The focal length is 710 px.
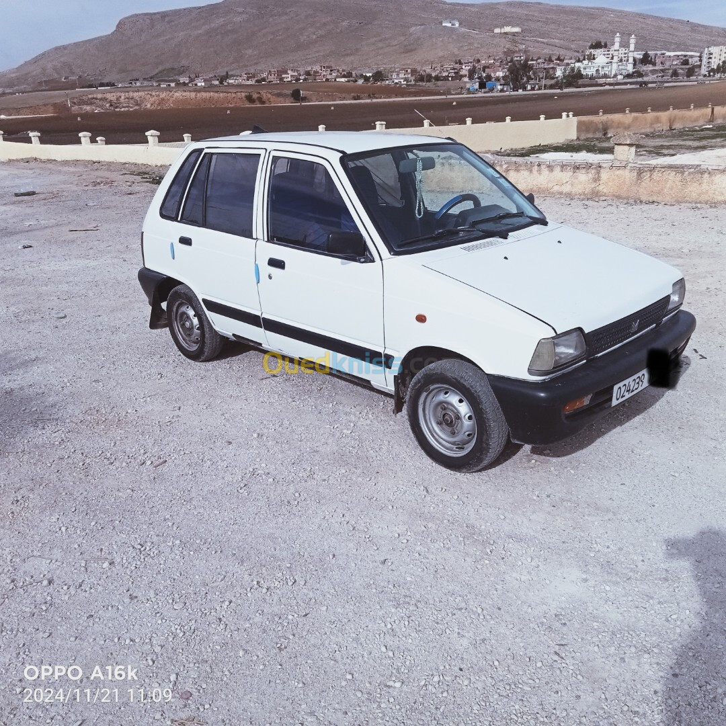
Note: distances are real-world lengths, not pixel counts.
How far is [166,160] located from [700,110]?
1053 inches

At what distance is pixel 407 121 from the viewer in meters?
50.0

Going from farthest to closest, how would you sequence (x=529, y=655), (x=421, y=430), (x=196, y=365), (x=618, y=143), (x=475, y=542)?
1. (x=618, y=143)
2. (x=196, y=365)
3. (x=421, y=430)
4. (x=475, y=542)
5. (x=529, y=655)

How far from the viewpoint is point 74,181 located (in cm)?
2061

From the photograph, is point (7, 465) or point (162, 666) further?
point (7, 465)

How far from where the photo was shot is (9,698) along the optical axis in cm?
282

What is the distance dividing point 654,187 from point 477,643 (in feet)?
38.1

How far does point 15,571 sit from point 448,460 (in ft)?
7.82

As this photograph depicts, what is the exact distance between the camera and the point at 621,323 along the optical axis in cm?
402

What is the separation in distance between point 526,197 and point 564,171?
9272 mm

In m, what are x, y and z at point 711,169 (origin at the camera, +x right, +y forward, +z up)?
(5.91, 12.12, 3.29)

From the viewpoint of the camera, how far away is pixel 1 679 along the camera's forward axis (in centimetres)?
291

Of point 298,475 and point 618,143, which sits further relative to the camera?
point 618,143

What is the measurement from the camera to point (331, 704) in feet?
8.93

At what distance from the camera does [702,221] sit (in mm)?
10961

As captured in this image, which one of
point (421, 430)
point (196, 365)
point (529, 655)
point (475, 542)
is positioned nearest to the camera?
point (529, 655)

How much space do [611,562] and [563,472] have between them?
87 cm

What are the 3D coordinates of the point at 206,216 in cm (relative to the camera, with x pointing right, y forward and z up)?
(-120, 547, 112)

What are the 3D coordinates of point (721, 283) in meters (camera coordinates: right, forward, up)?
(3.85, 7.68, 0.86)

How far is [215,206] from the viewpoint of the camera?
541 cm

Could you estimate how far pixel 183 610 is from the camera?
10.7 ft

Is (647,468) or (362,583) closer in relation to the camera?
(362,583)

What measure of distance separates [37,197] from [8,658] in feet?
55.9
